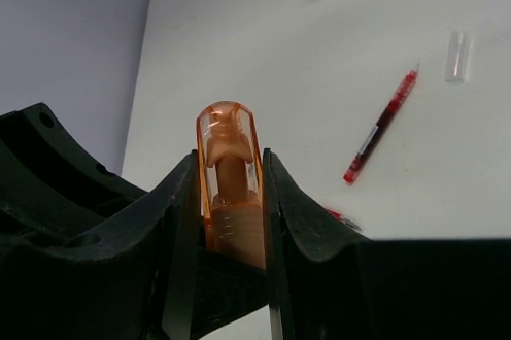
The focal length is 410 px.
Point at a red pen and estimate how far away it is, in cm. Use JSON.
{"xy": [408, 81], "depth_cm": 35.8}
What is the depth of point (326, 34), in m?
0.457
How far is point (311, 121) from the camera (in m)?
0.437
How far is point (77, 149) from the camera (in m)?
0.176
